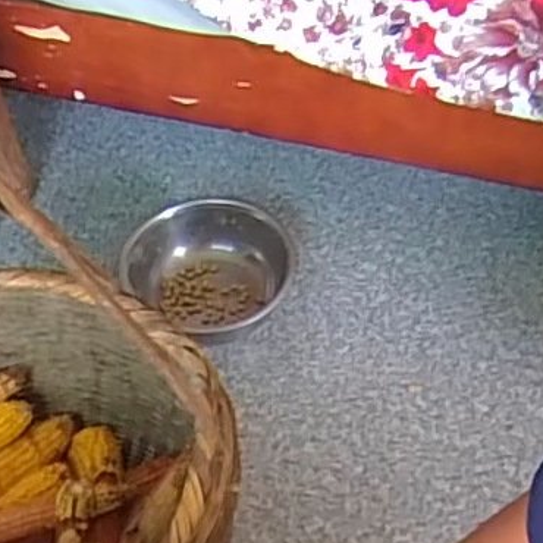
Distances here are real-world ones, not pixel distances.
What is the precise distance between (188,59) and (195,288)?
309 mm

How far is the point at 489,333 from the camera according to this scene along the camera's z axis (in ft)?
3.577

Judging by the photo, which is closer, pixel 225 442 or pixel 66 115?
pixel 225 442

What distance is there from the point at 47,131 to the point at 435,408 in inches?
30.26

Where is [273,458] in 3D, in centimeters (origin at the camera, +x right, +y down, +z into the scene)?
(0.3, 22.2, 98.4)

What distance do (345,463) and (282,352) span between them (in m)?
0.174

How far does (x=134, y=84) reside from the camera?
3.650ft

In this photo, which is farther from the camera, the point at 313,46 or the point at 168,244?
the point at 168,244

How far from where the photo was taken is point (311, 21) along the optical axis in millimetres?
989

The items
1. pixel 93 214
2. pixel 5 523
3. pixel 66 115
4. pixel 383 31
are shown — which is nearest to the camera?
pixel 5 523

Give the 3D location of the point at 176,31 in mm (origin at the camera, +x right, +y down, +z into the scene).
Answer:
(-120, -304, 1038)

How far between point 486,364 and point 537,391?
7.1cm

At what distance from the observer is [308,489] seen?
3.150ft

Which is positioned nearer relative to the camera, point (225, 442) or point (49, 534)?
point (225, 442)

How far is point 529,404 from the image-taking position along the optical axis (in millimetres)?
1019

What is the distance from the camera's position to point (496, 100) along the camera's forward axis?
951 mm

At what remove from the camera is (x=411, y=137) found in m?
1.025

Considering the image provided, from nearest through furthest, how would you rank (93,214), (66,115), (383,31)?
1. (383,31)
2. (93,214)
3. (66,115)

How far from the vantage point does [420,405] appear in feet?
3.354

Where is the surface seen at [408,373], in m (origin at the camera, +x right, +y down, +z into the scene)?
(0.177, 0.131, 1.055)

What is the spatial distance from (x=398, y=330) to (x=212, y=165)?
1.399ft

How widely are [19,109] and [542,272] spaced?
85.7cm

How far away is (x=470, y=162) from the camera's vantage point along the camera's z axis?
40.82 inches
